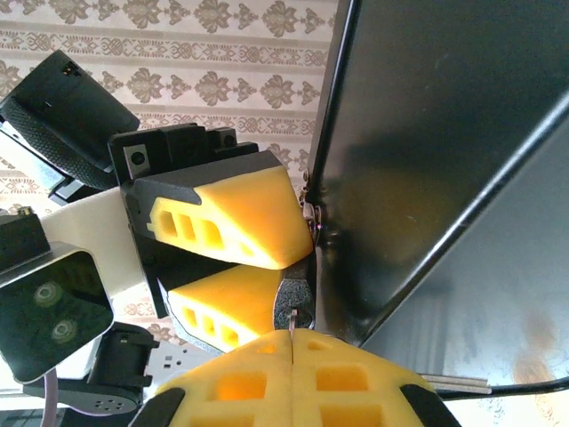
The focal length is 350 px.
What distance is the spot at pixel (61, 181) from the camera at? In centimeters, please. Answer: Its depth is about 21.7 cm.
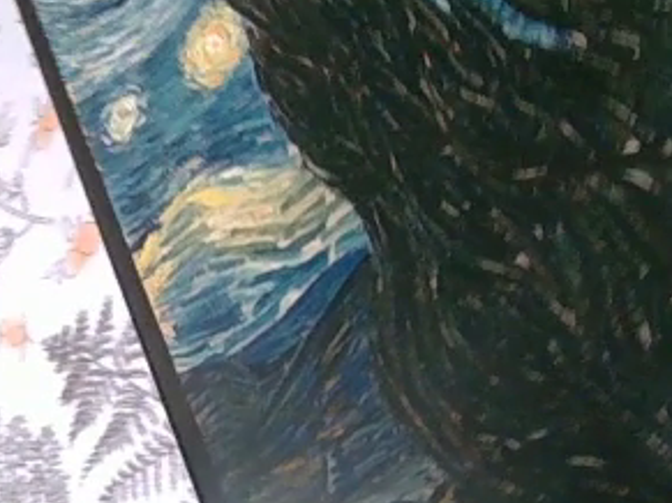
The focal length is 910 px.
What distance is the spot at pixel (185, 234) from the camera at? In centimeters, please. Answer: Its depth is about 13.4 cm.
